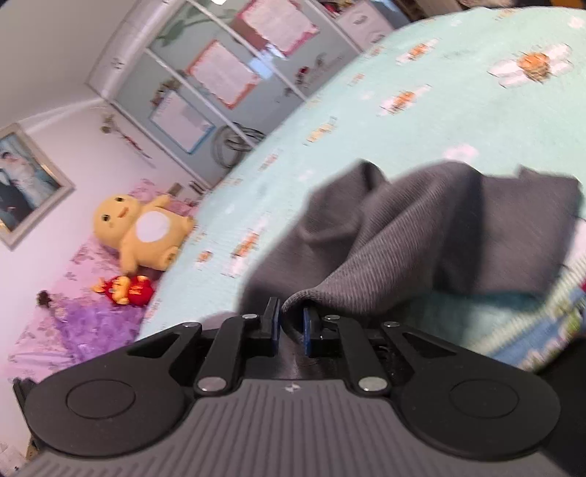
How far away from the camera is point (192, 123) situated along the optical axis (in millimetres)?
2378

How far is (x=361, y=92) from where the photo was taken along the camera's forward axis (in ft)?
2.653

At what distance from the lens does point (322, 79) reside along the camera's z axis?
2119 mm

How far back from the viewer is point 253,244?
0.645 m

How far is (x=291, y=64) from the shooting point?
2.044 m

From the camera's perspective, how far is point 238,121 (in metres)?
2.392

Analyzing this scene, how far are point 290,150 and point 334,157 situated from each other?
1.287ft

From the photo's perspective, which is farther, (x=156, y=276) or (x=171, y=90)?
(x=171, y=90)

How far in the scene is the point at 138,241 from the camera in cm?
133.5

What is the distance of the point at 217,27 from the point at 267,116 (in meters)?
1.015

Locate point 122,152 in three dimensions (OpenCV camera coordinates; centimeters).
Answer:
(-156.2, -80.1, 204.8)

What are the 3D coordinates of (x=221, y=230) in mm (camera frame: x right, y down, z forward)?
(-269, -36, 980)

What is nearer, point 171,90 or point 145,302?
point 145,302

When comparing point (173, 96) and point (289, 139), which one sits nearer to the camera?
point (289, 139)

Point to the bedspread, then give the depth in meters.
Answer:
[421,103], 0.457 meters

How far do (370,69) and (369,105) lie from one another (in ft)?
1.382

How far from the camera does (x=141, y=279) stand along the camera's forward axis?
1.239m

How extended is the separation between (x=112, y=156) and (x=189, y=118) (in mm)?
832
